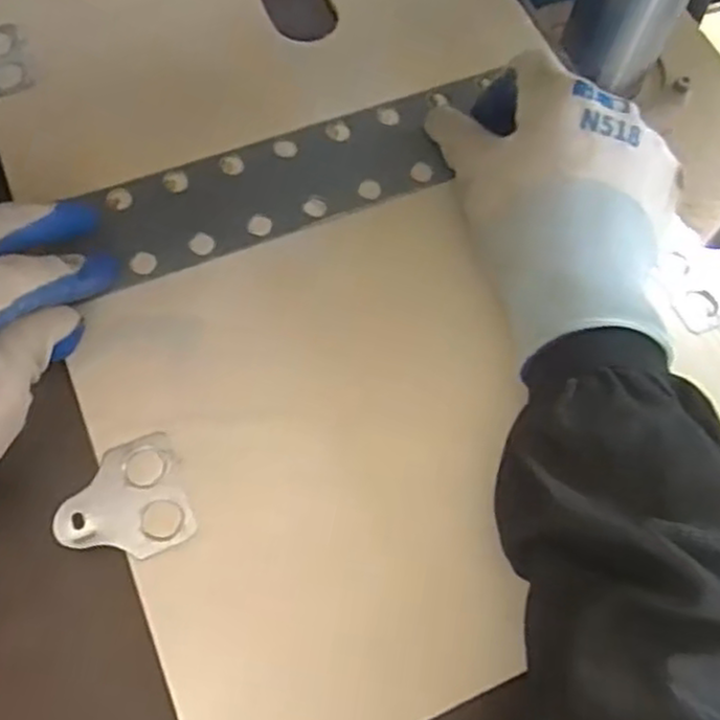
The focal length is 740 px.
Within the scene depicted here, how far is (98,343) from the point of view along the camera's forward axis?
13.21 inches

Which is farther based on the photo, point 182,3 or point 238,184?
point 182,3

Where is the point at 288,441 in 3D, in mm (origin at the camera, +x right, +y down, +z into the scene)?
(-31, 35, 318)

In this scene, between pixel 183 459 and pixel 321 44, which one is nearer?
pixel 183 459

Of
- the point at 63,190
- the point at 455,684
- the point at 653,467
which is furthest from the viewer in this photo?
the point at 63,190

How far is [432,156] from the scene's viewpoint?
38.9 centimetres

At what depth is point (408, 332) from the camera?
0.333 meters

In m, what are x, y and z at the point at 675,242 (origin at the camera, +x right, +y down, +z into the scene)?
(0.162, -0.060, 0.378)

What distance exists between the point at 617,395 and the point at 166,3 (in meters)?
0.346

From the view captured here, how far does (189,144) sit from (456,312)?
0.174m

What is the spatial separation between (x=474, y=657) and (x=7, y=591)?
0.185m

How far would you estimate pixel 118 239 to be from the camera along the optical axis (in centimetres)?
35.7

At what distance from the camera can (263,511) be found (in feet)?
1.003

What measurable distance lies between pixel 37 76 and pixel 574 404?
0.333m

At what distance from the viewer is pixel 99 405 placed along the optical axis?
1.060 feet

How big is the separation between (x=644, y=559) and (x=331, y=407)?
0.464 ft

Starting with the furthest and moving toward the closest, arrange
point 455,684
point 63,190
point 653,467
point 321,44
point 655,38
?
1. point 655,38
2. point 321,44
3. point 63,190
4. point 455,684
5. point 653,467

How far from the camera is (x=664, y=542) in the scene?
0.763 feet

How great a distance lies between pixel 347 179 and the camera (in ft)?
1.259

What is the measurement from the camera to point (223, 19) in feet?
1.422

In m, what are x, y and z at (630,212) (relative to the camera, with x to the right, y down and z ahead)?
(0.118, -0.064, 0.322)

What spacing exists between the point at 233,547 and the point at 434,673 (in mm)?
93

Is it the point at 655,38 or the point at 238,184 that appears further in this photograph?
the point at 655,38
